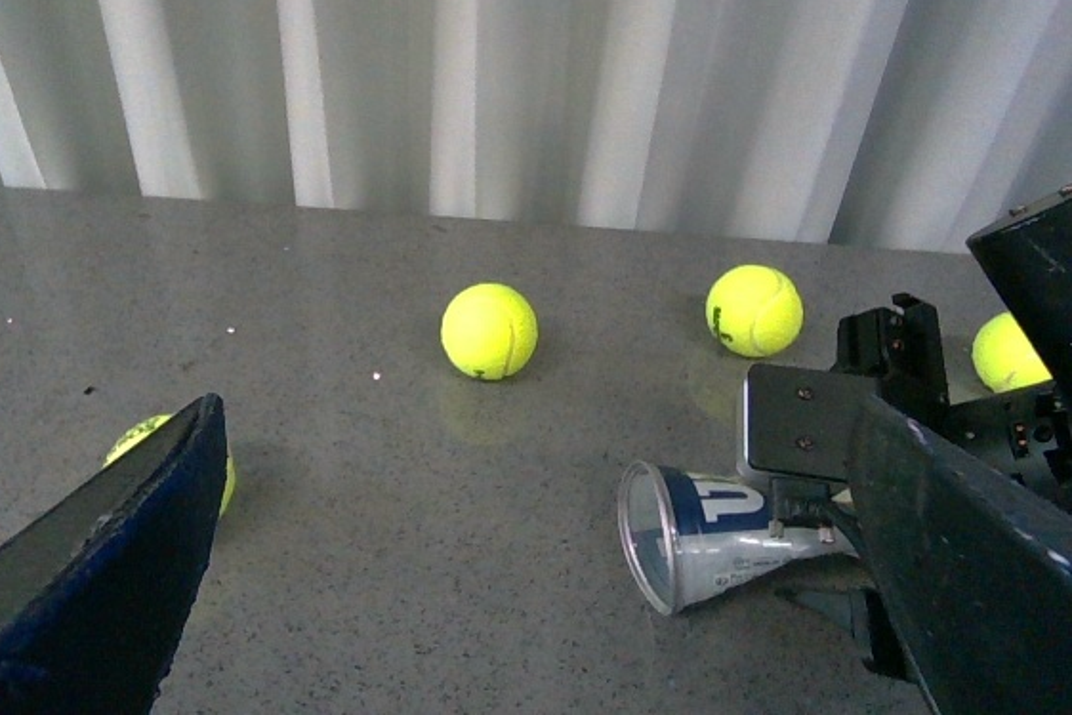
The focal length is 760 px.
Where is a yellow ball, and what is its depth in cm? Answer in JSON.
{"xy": [489, 325], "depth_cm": 51.7}
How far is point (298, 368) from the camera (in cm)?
54.6
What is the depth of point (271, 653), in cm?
36.3
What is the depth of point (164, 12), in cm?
66.8
